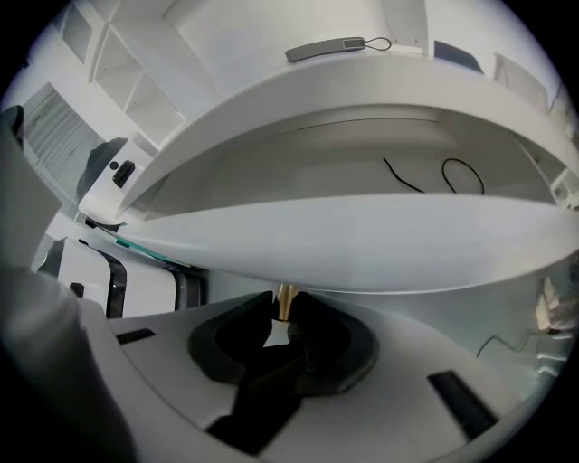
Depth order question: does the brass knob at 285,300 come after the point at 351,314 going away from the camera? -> Yes
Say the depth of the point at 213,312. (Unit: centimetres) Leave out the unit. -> 6.4
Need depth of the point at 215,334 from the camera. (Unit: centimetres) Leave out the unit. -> 4.9
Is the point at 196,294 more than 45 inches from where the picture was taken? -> No
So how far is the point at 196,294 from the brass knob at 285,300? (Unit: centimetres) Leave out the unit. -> 86.9
